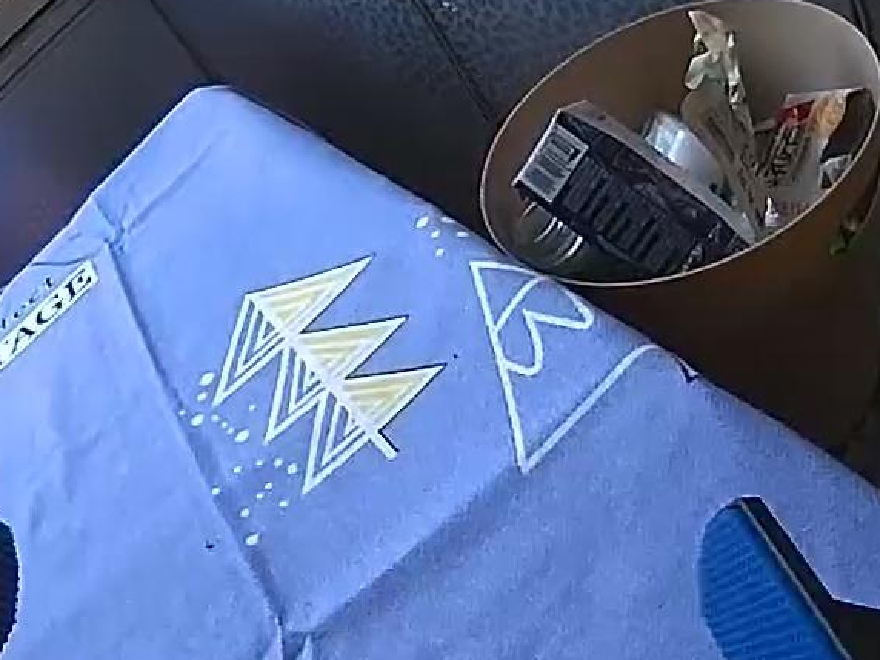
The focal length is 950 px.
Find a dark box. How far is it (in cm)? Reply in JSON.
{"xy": [619, 186], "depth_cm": 40.2}
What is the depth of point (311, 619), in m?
0.312
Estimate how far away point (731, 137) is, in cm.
39.3
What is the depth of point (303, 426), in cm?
37.9
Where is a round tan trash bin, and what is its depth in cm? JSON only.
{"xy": [780, 325], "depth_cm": 38.8}
